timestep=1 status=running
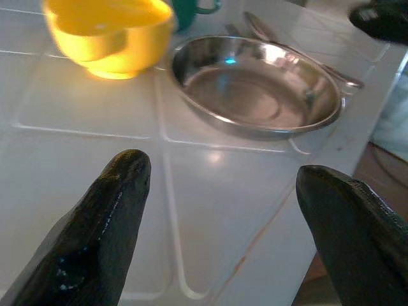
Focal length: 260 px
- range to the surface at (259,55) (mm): 294
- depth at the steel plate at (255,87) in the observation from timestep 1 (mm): 263
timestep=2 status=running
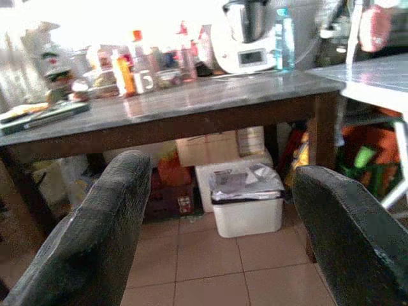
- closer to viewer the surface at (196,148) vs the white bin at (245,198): white bin at (245,198)
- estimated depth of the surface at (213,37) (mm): 1153
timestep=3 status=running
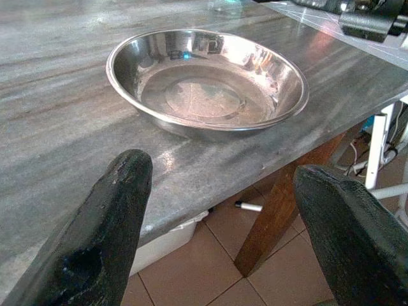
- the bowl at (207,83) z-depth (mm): 253
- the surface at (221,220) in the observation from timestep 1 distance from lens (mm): 153
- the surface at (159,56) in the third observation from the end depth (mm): 242
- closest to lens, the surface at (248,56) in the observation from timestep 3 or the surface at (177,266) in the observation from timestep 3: surface at (248,56) in the observation from timestep 3
